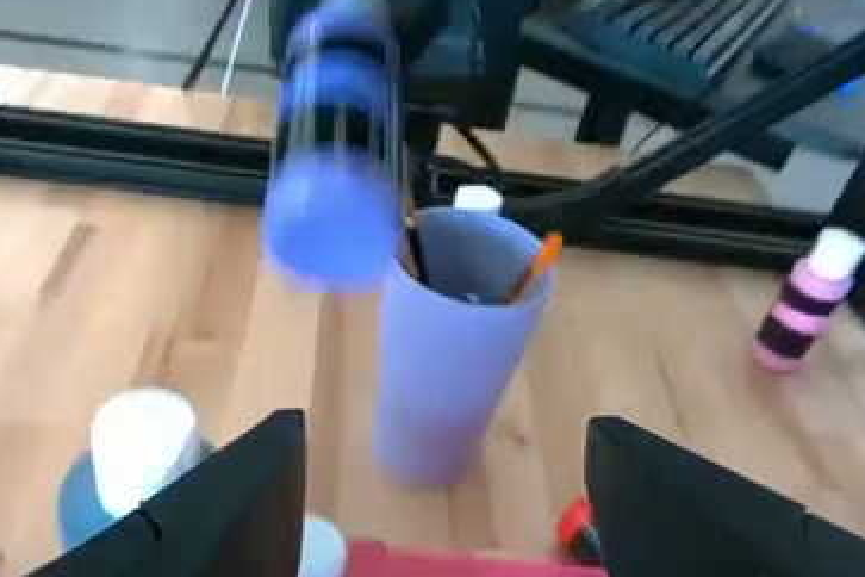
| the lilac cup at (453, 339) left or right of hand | Right. |
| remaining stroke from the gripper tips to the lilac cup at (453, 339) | 0.21 m. |
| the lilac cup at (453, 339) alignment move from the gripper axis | Right 0.02 m and down 0.07 m. |
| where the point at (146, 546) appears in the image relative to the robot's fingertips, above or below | Below. |
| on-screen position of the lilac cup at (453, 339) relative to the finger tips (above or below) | Above. |
